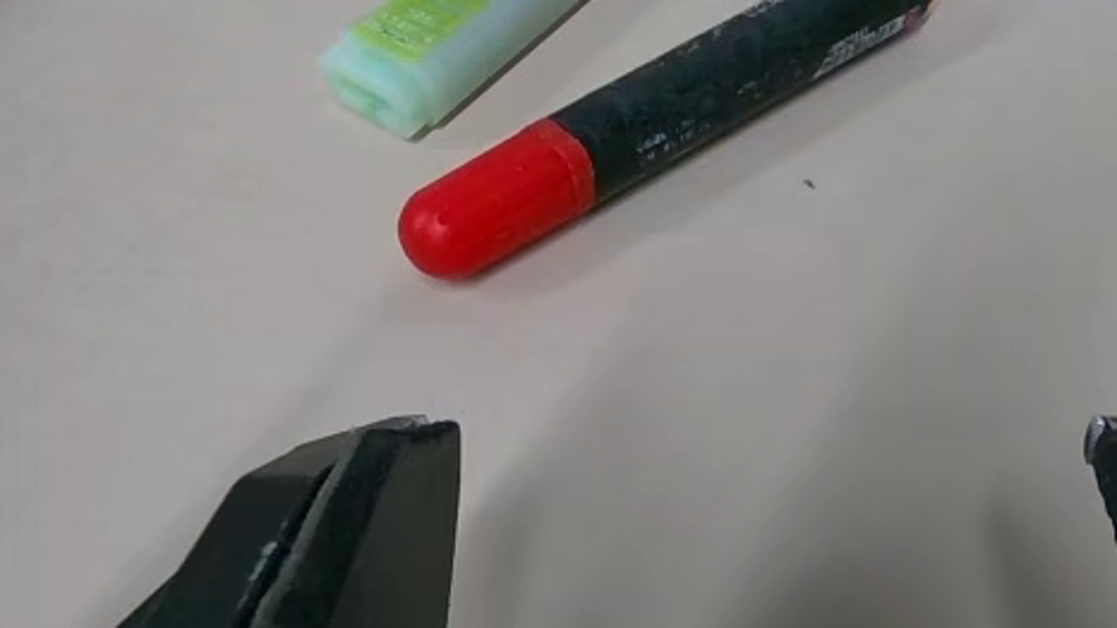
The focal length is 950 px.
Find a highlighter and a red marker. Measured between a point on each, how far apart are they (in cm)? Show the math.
Highlighter: at (425, 49), depth ≈ 17.1 cm
Red marker: at (691, 97), depth ≈ 16.4 cm
Difference across the image ≈ 4.9 cm
Depth difference = 17.1 - 16.4 = 0.7 cm
Distance = √(difference across the image² + depth difference²) = √(4.9² + 0.7²) = 4.9 cm
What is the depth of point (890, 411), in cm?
14.4
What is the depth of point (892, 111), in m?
0.183
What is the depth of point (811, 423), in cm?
14.3
